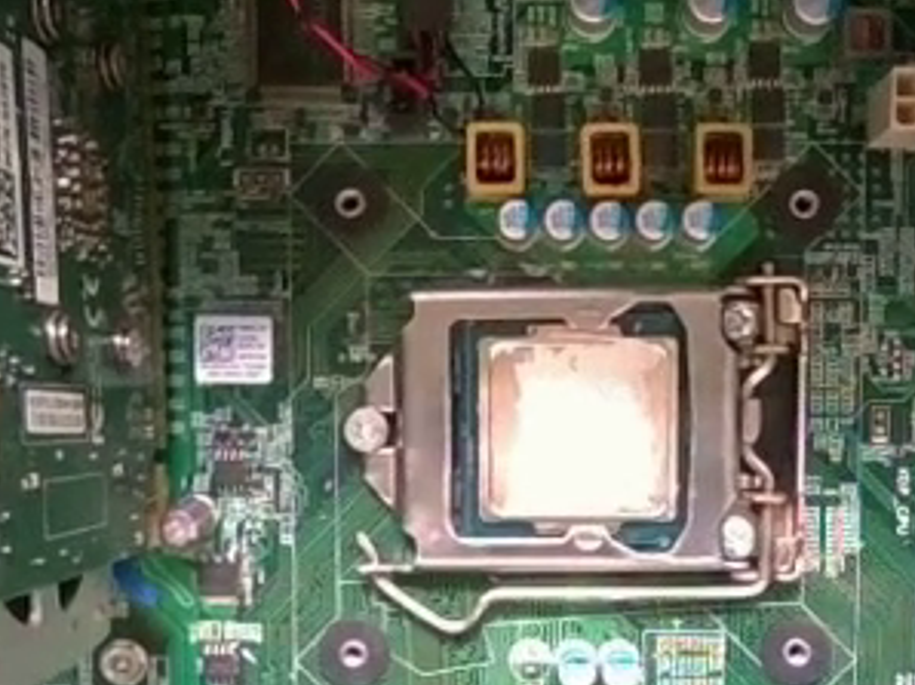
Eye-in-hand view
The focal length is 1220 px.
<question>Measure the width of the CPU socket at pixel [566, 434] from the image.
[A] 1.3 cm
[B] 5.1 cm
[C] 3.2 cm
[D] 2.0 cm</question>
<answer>B</answer>
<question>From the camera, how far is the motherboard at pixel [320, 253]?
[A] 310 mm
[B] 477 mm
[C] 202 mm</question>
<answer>C</answer>
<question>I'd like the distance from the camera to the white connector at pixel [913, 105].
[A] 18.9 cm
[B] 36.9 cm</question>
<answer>A</answer>
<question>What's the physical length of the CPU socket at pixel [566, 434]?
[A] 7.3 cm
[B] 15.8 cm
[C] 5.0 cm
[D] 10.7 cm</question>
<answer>A</answer>
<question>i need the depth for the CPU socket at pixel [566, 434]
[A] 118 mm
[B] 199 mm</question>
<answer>B</answer>
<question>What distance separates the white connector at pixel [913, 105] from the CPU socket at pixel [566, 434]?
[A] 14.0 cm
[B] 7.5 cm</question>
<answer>B</answer>
